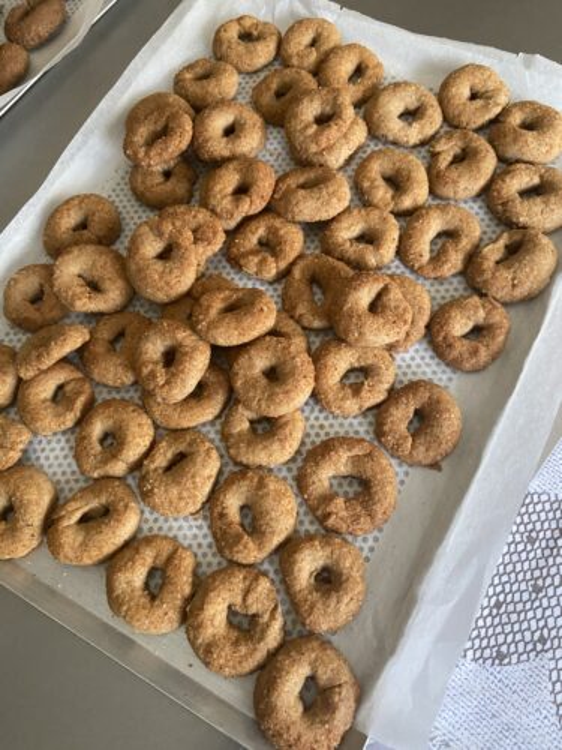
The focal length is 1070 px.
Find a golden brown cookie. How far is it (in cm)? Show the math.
Location: (222, 626)
Endpoints: (228, 675), (240, 566)
Size in the image = sqrt((240 - 228)^2 + (675 - 566)^2) = 110 px
Actual size ≈ 5.8 cm
Distance = focal length * actual size / size in the image = 1070 * 5.8 / 110 = 56.4 cm
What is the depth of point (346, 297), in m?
0.613
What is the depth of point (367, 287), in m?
0.617
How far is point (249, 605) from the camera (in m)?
0.565
